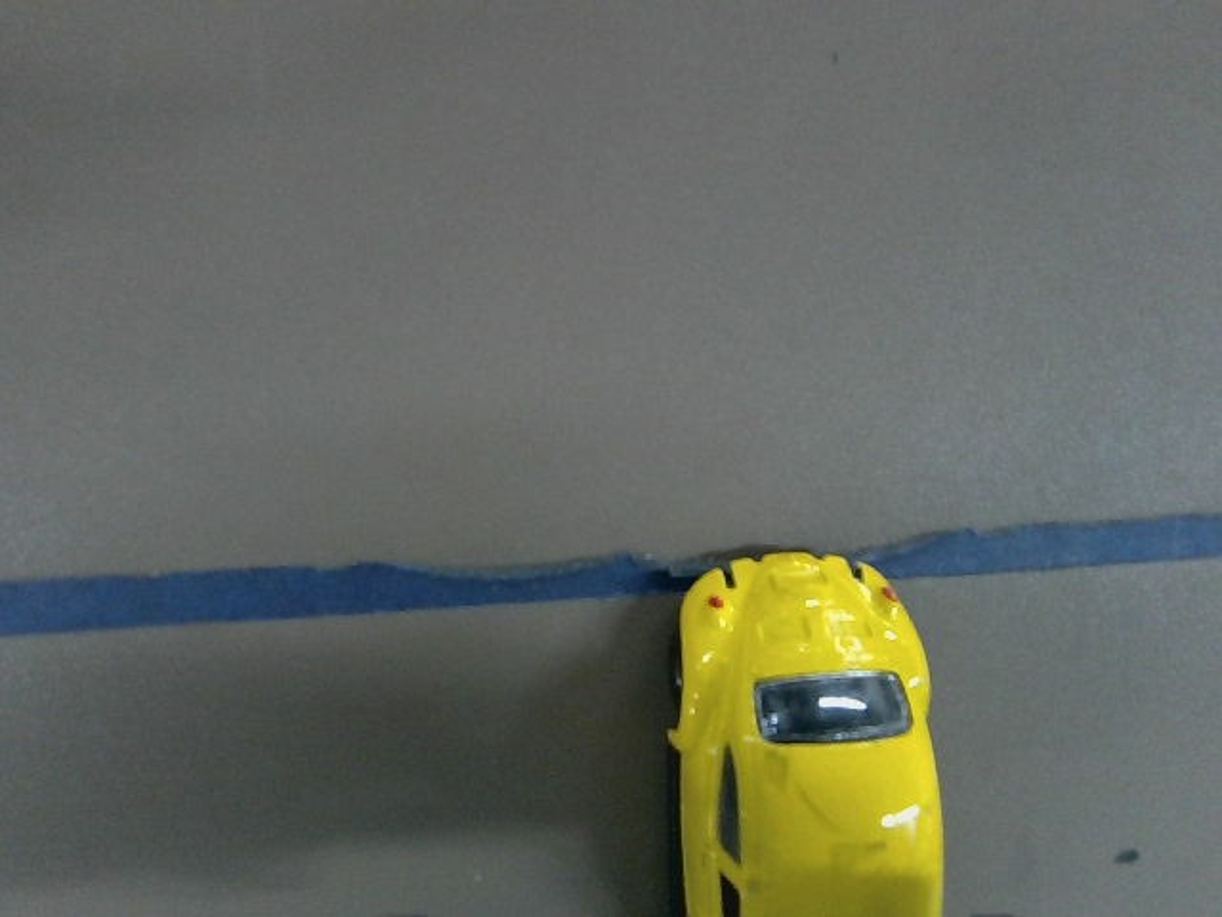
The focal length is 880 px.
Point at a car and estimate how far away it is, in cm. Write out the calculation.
Location: (804, 791)
Opposite edges: (669, 734), (928, 734)
Span in the image = 928 - 669 = 259 px
Physical span ~ 4.5 cm
Depth = focal length * physical span / span in the image = 880 * 4.5 / 259 = 15.3 cm
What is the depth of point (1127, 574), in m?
0.19
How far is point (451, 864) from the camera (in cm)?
17.4
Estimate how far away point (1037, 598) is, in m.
0.19
